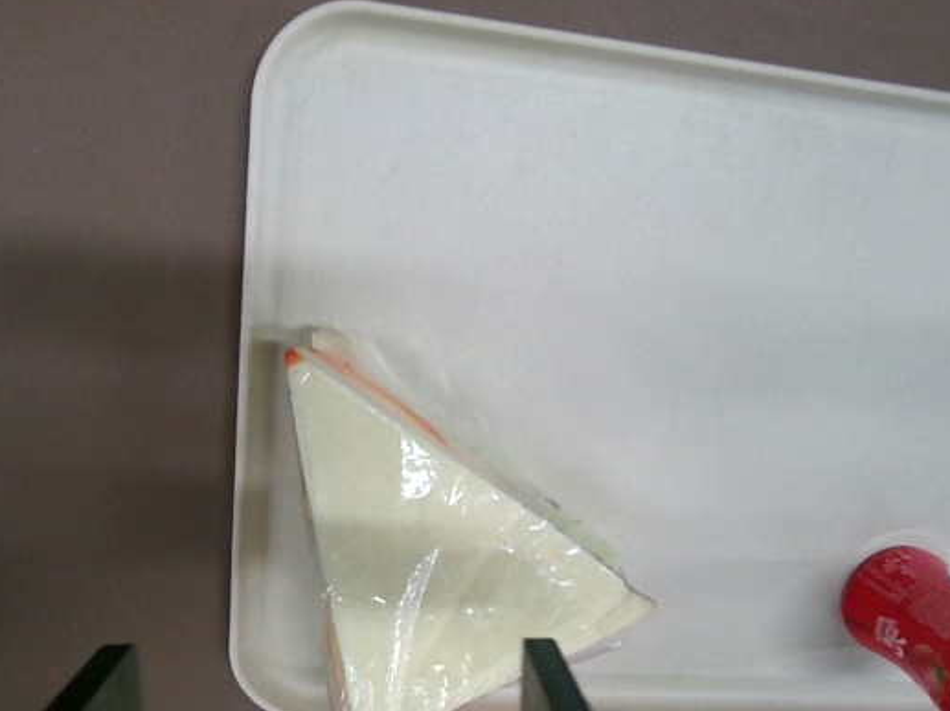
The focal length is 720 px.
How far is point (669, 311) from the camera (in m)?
0.273
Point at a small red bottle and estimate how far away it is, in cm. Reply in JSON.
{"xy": [925, 631], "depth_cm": 27.3}
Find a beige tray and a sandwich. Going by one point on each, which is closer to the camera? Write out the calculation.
Beige tray: at (669, 237), depth ≈ 26.6 cm
Sandwich: at (430, 566), depth ≈ 23.7 cm
Depths: 23.7 < 26.6
Closer: sandwich
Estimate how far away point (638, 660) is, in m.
0.314
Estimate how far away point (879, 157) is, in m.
0.267
